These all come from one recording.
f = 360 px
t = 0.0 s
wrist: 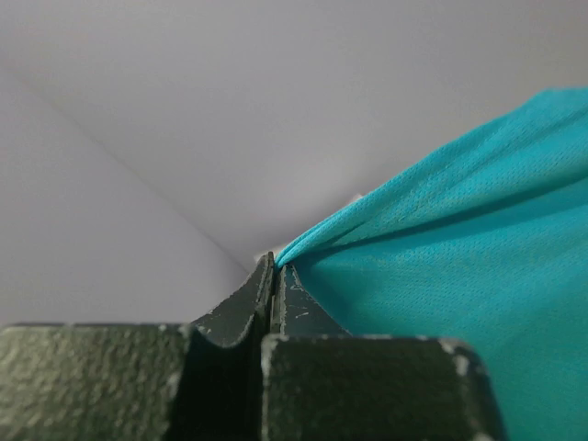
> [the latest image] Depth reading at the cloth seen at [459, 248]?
About 14.7 cm
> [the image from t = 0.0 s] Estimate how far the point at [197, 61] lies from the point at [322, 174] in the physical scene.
About 28.2 cm
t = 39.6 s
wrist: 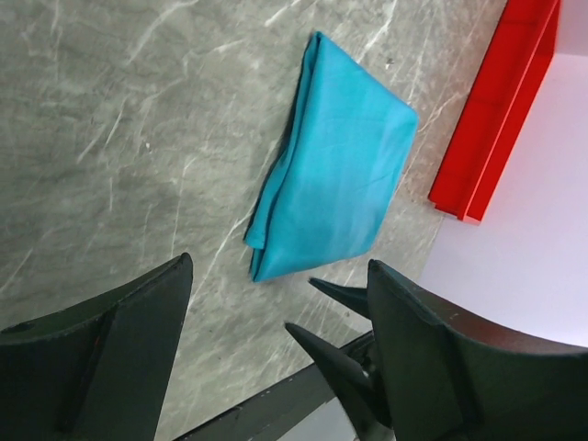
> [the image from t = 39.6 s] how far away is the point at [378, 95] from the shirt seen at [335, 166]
About 8.8 cm
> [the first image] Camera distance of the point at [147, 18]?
About 46.4 cm
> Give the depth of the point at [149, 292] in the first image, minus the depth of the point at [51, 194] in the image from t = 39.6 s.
30.0 cm
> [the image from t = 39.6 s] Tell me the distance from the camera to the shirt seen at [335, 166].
About 33.7 cm
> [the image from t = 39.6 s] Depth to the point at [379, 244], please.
About 59.0 cm
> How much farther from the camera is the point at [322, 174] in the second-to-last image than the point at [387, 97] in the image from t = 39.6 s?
28.7 cm
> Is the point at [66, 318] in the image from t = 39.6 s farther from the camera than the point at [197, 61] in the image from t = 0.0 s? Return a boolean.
False
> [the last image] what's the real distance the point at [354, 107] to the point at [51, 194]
About 25.0 cm
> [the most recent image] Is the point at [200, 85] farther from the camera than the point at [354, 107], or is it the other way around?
The point at [354, 107]
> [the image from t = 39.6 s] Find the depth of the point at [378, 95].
About 35.8 cm
